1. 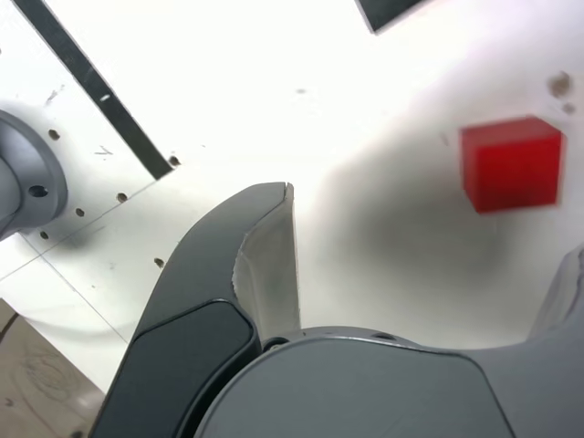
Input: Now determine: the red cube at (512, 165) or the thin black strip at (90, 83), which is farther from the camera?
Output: the thin black strip
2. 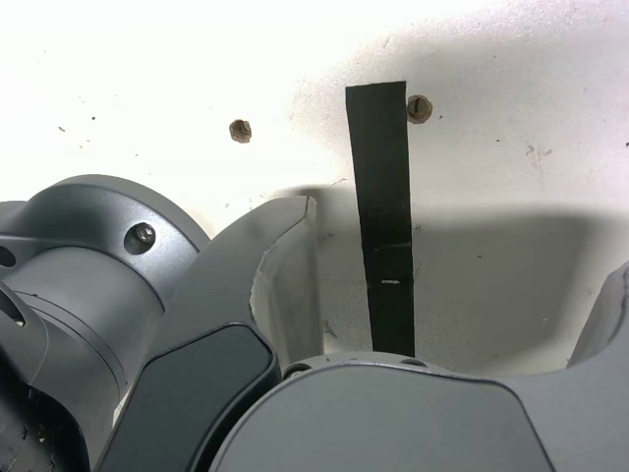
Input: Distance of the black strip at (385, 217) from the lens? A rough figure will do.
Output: approx. 15 centimeters
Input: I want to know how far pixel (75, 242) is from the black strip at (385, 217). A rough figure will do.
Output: approx. 13 centimeters
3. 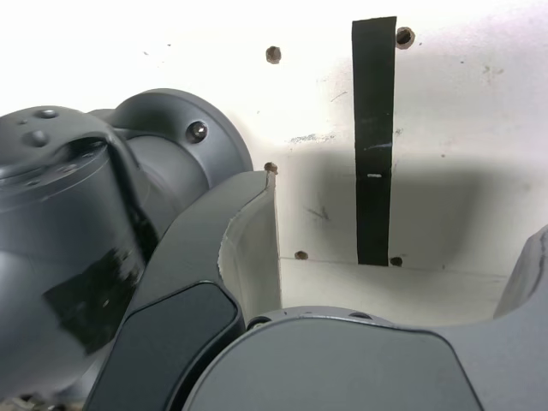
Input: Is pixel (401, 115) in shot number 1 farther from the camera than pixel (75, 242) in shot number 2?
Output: yep
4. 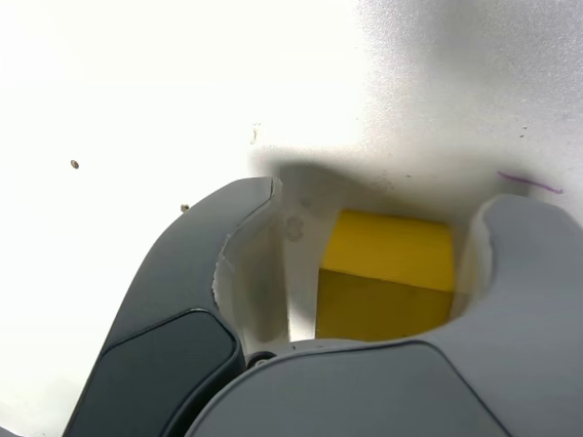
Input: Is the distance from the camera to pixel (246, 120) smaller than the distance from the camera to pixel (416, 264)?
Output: nope
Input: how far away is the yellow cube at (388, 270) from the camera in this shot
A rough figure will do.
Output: approx. 12 centimeters
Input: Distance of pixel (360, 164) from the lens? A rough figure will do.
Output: approx. 15 centimeters
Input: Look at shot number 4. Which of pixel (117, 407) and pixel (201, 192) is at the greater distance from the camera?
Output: pixel (201, 192)
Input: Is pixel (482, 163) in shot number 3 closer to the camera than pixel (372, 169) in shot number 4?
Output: nope
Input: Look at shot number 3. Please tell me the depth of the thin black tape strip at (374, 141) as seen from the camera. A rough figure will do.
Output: approx. 18 centimeters
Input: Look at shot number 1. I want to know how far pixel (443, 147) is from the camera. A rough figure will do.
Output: approx. 22 centimeters
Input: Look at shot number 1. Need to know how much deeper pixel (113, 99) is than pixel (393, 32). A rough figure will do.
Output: approx. 6 centimeters
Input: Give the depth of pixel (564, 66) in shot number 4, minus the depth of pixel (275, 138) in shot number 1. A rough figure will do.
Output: -13 centimeters
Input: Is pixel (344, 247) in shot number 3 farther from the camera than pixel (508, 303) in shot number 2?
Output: yep
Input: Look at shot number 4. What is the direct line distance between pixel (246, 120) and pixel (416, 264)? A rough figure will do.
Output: approx. 8 centimeters
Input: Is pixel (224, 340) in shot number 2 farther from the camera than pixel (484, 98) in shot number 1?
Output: nope
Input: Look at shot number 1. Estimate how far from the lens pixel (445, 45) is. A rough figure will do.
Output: approx. 20 centimeters
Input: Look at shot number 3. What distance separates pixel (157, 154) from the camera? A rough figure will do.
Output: approx. 18 centimeters
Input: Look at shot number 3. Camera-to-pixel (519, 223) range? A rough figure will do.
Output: approx. 19 centimeters
